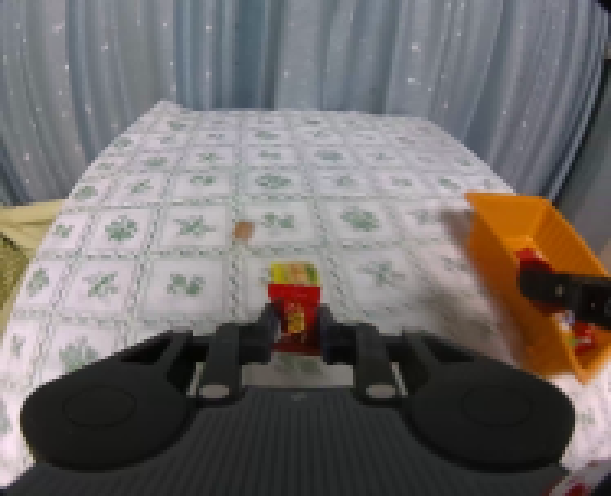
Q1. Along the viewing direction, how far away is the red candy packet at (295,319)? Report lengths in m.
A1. The depth is 0.140 m.

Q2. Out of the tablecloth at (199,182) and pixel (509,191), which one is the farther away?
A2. Farther: pixel (509,191)

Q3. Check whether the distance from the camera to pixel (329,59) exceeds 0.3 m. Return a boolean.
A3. True

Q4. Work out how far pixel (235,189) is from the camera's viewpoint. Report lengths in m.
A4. Around 0.385 m.

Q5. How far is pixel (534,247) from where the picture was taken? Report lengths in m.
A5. The depth is 0.350 m.

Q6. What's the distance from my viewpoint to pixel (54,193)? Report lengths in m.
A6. 0.747 m from the camera.

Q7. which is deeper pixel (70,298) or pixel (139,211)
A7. Pixel (139,211).

